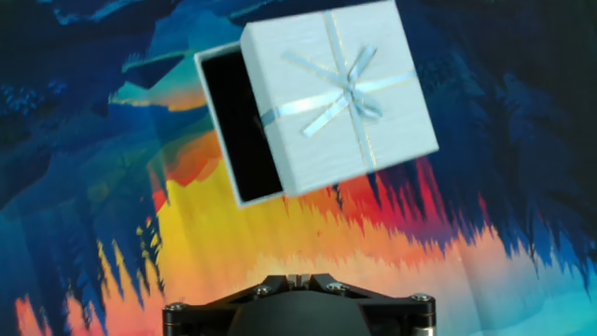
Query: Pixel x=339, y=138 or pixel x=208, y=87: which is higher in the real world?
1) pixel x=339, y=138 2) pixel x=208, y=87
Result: 1)
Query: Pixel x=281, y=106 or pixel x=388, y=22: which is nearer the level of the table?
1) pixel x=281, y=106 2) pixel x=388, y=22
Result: 2)
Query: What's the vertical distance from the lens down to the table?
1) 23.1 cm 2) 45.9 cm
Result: 2)
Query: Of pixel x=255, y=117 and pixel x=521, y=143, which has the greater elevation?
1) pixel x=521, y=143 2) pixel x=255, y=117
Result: 2)
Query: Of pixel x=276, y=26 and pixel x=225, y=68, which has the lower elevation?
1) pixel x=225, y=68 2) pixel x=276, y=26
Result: 1)
